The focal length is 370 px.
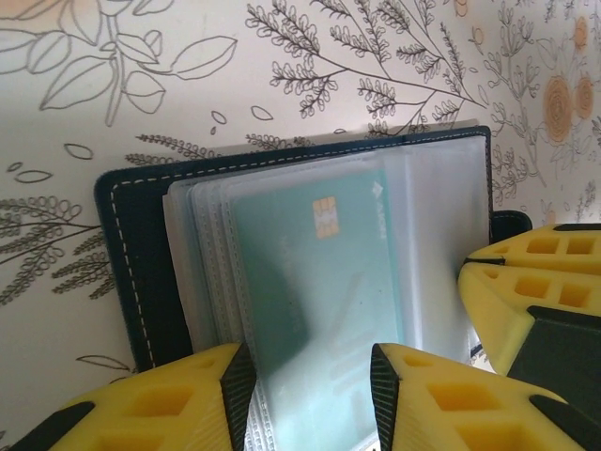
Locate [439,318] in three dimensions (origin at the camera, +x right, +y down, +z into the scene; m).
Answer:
(0.055, 0.038, 0.148)

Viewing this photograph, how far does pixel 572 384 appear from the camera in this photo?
11.6cm

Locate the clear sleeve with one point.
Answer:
[427,236]

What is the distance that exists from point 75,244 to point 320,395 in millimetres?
80

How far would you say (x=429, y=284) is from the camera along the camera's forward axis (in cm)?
14.2

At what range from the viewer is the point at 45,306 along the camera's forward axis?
79mm

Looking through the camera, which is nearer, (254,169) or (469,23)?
(254,169)

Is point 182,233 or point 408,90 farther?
point 408,90

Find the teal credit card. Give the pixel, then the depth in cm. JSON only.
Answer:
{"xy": [319, 272], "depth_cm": 10.8}

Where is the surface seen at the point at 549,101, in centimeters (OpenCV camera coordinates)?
(14.2, -7.2, 20.8)

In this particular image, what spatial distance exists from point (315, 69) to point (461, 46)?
0.08 m

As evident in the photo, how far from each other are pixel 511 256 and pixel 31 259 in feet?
0.50

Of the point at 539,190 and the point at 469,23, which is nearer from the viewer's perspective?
the point at 469,23

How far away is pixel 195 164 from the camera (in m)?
0.09

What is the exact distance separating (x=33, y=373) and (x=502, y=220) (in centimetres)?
18.4

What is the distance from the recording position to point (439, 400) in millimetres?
70

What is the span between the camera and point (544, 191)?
0.21 meters

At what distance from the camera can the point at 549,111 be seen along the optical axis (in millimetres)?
209

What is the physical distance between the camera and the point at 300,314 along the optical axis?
105mm
